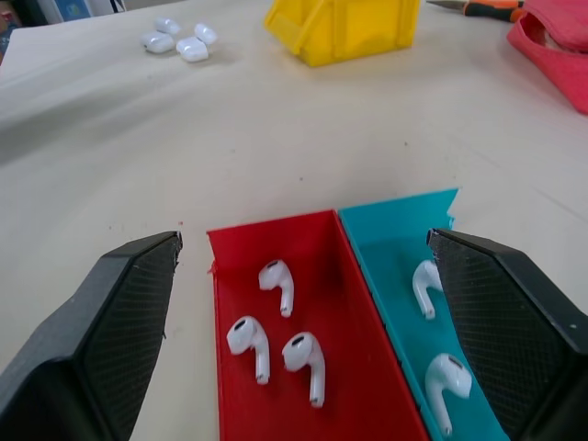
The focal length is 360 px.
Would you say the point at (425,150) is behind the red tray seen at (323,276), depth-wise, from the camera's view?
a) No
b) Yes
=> b)
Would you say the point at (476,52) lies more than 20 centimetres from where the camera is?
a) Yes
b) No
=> a)
